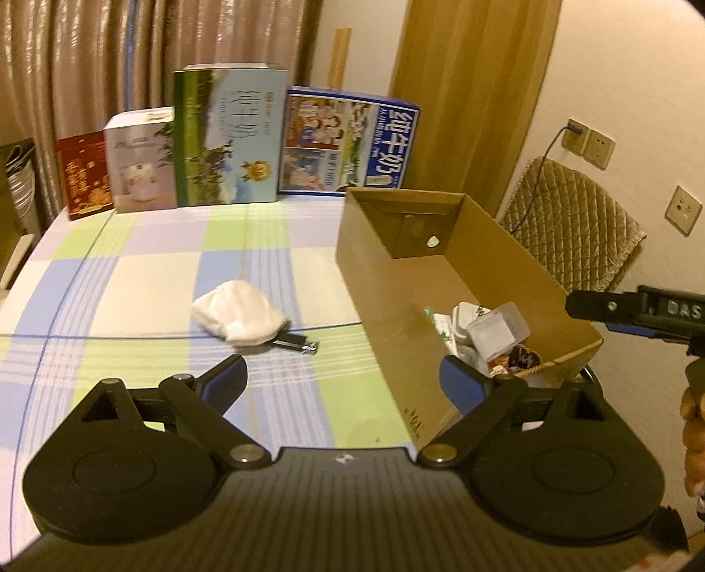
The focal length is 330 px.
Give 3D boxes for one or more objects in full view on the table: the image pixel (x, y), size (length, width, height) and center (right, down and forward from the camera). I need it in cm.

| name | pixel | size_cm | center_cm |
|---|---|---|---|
| white cloth | [236, 312] | [9.5, 6.9, 5.1] | [-13.5, 3.9, 37.4] |

